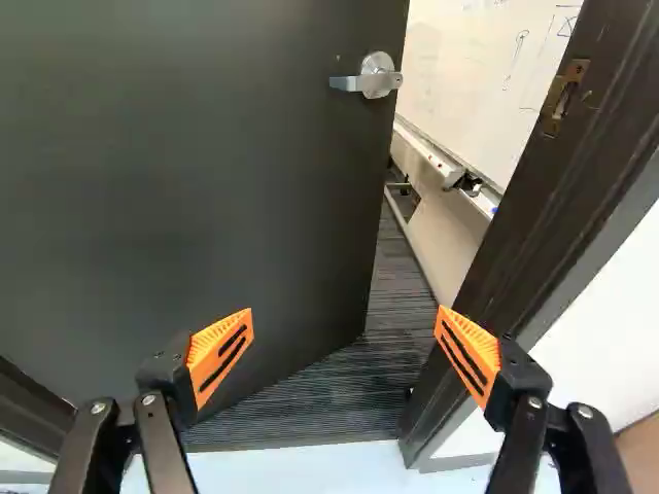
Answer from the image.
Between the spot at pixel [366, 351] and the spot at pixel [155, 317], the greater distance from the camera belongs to the spot at pixel [366, 351].
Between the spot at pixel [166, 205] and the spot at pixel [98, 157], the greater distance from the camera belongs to the spot at pixel [166, 205].
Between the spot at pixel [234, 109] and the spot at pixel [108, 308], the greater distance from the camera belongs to the spot at pixel [108, 308].
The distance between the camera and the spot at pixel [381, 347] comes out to 109.4 centimetres.
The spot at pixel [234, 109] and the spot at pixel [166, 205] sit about 22.2 centimetres from each other.
